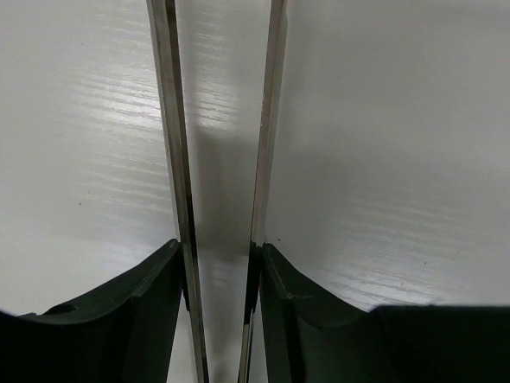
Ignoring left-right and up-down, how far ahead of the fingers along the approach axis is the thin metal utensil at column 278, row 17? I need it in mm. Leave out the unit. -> 49
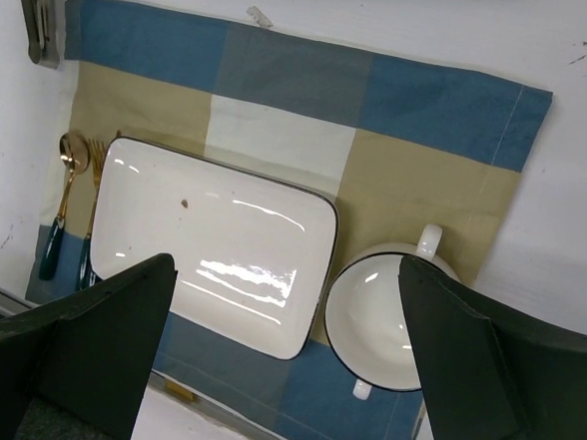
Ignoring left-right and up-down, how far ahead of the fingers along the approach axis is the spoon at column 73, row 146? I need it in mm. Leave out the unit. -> 247
